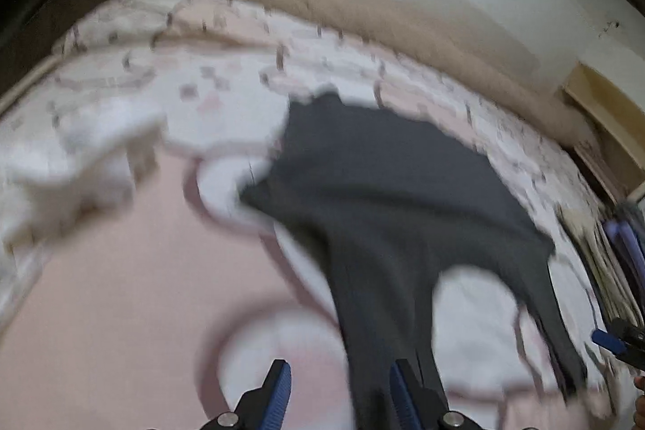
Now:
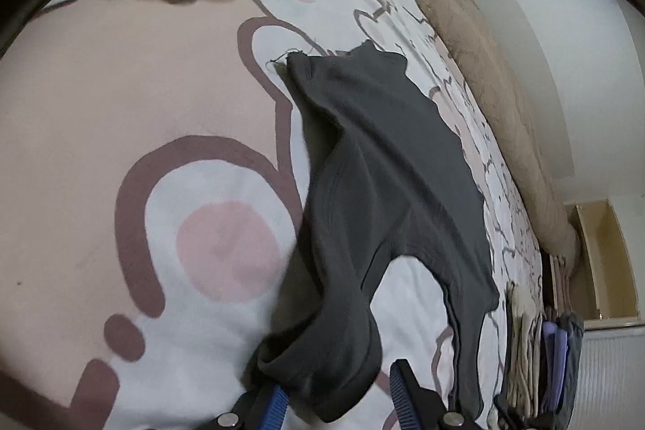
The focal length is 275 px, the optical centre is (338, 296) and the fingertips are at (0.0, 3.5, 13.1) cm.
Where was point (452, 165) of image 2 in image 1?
[437, 152]
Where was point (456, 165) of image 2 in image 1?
[441, 148]
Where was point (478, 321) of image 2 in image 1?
[544, 274]
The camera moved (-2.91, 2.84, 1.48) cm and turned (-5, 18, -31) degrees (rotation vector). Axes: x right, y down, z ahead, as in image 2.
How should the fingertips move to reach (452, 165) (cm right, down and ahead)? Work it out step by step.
Same point in image 1: (437, 152)
Lens distortion: too large to triangulate
Depth by eye ≈ 24.9 cm
Right of the camera ≈ 12.1 cm
Down from the camera ≈ -13.8 cm
Offset = (right, down, depth) - fingertips = (12.1, -13.8, 24.9) - (0.0, 3.5, 13.1) = (12.1, -17.3, 11.8) cm
Would the fingertips close on that exact spot? no
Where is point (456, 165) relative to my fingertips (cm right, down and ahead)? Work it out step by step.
Same point in image 1: (441, 148)
Lens distortion: too large to triangulate
Depth by eye ≈ 25.7 cm
Right of the camera ≈ 13.0 cm
Down from the camera ≈ -14.3 cm
Offset = (right, down, depth) - fingertips = (13.0, -14.3, 25.7) - (0.0, 3.5, 13.1) = (13.0, -17.8, 12.6) cm
Would the fingertips close on that exact spot? no
